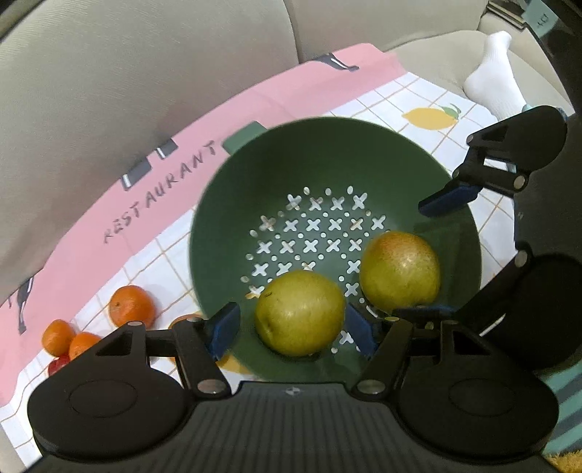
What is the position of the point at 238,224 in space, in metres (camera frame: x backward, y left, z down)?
(-0.211, 0.043, -0.015)

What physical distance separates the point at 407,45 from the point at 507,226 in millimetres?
413

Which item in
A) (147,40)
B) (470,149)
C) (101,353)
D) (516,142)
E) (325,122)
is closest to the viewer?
(101,353)

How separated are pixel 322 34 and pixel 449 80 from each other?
0.230 m

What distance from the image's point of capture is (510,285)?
3.42 inches

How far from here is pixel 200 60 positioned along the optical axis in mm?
264

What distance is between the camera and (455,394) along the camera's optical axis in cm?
5.1

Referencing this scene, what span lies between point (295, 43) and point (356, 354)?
1.322 feet

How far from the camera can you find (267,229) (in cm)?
24.2

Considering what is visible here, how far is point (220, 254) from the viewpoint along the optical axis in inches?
7.42

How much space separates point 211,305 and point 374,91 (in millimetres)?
331

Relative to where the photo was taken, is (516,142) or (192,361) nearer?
(192,361)

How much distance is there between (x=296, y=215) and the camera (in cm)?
24.9

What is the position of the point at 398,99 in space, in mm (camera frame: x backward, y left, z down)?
(-310, -142, -192)

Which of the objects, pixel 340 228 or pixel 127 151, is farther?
pixel 127 151

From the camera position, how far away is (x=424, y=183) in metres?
0.195

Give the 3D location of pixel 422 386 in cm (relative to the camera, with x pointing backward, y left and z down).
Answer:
(-5.6, -3.3, 3.7)

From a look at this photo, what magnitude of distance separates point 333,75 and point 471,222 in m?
0.272

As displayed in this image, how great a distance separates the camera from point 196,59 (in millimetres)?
260

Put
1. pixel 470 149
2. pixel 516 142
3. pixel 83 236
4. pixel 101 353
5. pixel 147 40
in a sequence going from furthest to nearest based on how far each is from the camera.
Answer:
pixel 83 236 > pixel 147 40 > pixel 470 149 > pixel 516 142 > pixel 101 353

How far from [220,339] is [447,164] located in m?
0.287

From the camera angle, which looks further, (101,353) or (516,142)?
(516,142)

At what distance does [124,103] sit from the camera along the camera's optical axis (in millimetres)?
241
